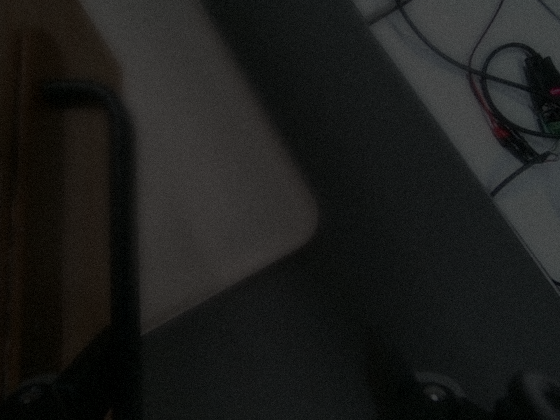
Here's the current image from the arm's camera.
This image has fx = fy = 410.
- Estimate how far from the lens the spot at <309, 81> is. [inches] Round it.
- 16 inches, roughly.
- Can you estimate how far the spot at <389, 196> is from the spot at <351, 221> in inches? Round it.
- That's roughly 2 inches.
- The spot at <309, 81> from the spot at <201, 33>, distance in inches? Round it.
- About 5 inches.
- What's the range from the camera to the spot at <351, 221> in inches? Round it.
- Its depth is about 16 inches.
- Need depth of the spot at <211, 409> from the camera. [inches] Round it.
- Roughly 15 inches from the viewpoint.
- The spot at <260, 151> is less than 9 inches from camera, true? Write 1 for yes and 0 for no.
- 0
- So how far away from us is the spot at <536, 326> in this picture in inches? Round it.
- Around 15 inches.
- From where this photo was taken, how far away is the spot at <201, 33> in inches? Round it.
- About 16 inches.
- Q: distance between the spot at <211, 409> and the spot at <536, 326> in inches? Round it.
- Estimated: 12 inches.
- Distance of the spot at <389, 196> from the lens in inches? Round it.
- Estimated at 16 inches.
